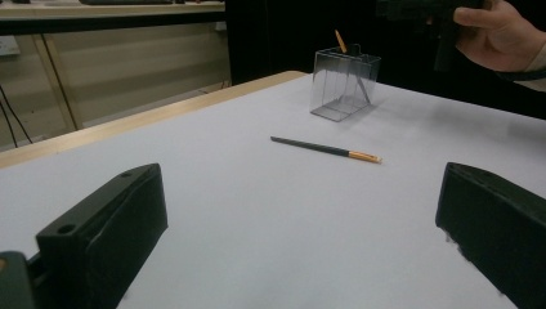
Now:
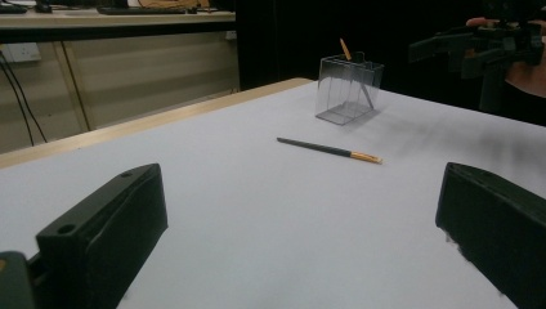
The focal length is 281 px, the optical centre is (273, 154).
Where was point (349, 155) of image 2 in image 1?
[347, 154]
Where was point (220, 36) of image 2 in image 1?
[210, 27]
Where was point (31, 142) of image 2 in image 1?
[14, 142]
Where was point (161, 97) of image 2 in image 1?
[150, 91]
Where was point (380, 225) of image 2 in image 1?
[383, 232]
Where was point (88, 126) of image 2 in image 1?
[74, 123]
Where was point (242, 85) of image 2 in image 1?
[234, 79]
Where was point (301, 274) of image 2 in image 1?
[301, 291]
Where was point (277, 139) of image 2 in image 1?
[271, 138]
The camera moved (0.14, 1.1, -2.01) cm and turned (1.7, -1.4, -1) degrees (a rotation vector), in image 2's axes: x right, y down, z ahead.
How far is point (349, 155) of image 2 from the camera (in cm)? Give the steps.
In image 1: (347, 154)
Lens distortion: small
Without the rotation = (347, 154) rotated by (-1.7, 1.4, 1) degrees = (354, 164)
Shift in y = 164 - 155 = 9 px, too small to triangulate
Depth by eye: about 37.8 cm
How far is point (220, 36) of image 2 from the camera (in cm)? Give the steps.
In image 1: (210, 27)
Lens distortion: small
Without the rotation = (210, 27) rotated by (-1.7, 1.4, 1) degrees = (220, 37)
Shift in y = 37 - 36 = 1 px, too small to triangulate
Depth by eye: about 178.2 cm
